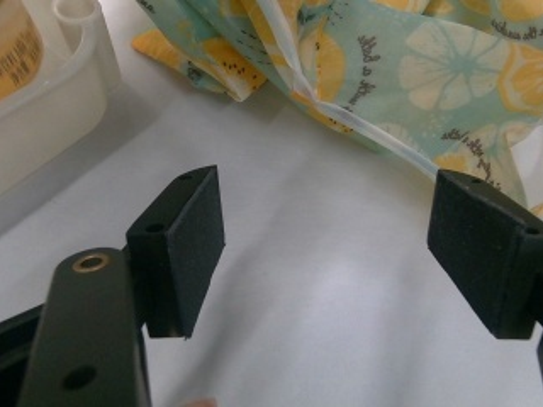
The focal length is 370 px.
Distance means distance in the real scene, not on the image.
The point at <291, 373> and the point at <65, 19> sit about 6.0 in from each other.
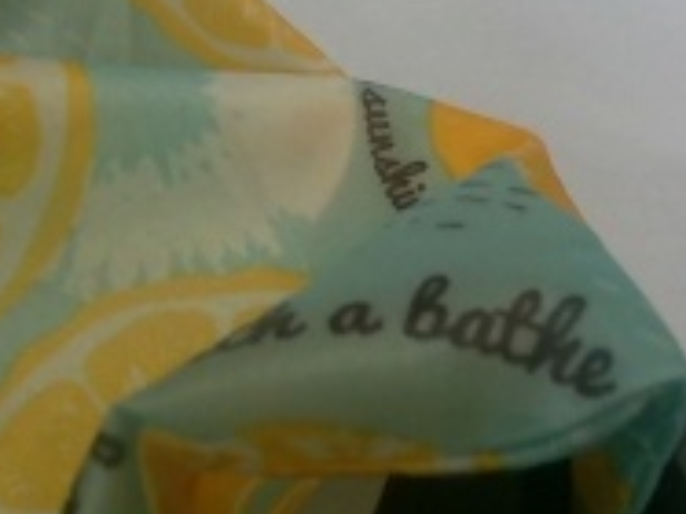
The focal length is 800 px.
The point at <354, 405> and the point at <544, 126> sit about 4.8 in from each other.
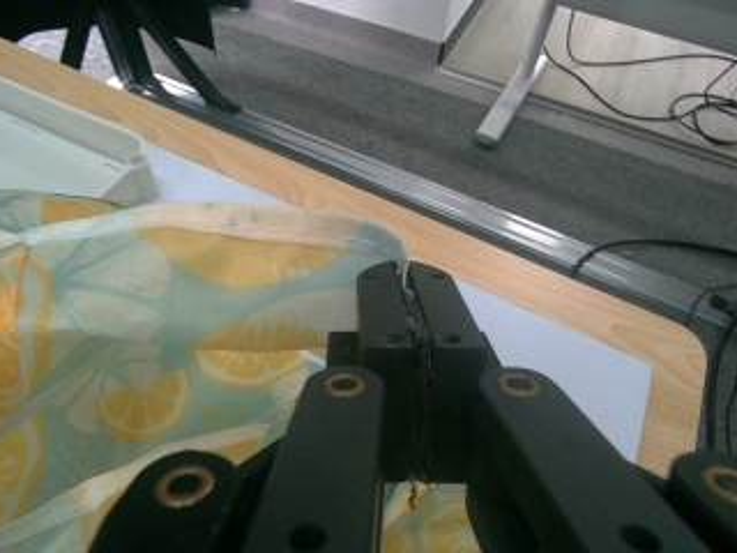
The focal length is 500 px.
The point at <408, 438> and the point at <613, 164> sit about 61.4 in from each other.
